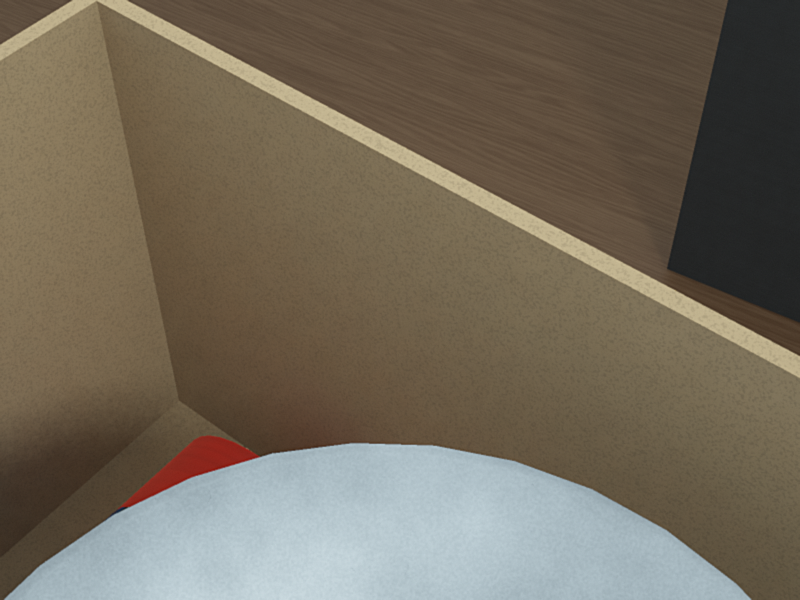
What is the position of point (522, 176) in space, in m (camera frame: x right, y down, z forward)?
(0.194, -0.196, 2.052)

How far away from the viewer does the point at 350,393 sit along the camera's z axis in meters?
0.478

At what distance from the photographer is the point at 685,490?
38.1 centimetres

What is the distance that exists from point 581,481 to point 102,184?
0.669 feet

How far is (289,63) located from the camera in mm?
2243

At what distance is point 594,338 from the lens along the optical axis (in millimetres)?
365

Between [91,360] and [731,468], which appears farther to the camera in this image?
[91,360]

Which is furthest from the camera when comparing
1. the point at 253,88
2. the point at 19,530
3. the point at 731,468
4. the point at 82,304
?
the point at 19,530

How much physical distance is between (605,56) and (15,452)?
188.5 centimetres

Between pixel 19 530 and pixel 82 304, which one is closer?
pixel 82 304

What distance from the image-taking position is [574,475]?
0.414 meters

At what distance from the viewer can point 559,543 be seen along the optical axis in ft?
1.108

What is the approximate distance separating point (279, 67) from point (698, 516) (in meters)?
1.932

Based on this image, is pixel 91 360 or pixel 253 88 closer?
pixel 253 88

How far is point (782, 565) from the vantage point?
0.373m

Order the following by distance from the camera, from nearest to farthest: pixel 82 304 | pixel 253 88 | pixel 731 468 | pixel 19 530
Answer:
pixel 731 468
pixel 253 88
pixel 82 304
pixel 19 530

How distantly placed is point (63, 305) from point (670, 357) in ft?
0.802

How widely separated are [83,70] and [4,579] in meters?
0.219

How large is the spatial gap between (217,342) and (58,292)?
7.1cm

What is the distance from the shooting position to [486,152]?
6.857 ft

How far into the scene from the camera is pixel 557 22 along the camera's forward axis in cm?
232.3

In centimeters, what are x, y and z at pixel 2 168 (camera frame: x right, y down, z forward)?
(-13.2, -4.4, 42.9)

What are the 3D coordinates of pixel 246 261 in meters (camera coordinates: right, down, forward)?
(-0.056, -0.014, 0.468)
